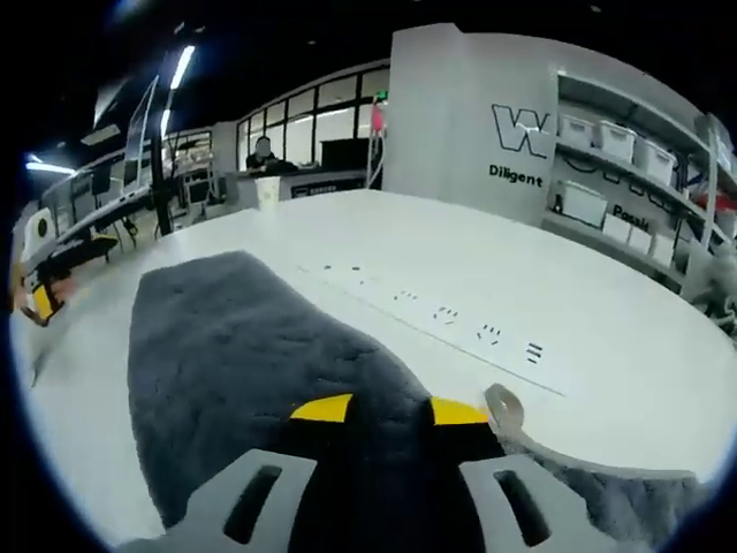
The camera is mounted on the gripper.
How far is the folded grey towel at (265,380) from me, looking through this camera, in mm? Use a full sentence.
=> The folded grey towel at (265,380) lies at roughly 125 mm from the camera.
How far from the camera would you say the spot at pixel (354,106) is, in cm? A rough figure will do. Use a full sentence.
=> The distance between the lens and the spot at pixel (354,106) is 304 cm.
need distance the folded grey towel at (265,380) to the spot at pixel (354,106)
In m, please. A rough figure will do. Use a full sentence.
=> The actual distance between the folded grey towel at (265,380) and the spot at pixel (354,106) is close to 4.15 m.
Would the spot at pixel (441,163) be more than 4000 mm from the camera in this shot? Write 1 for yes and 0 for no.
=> 0
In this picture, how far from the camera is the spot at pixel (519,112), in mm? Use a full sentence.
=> The distance from the camera to the spot at pixel (519,112) is 1544 mm.
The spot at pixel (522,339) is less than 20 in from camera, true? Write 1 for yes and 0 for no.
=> 1
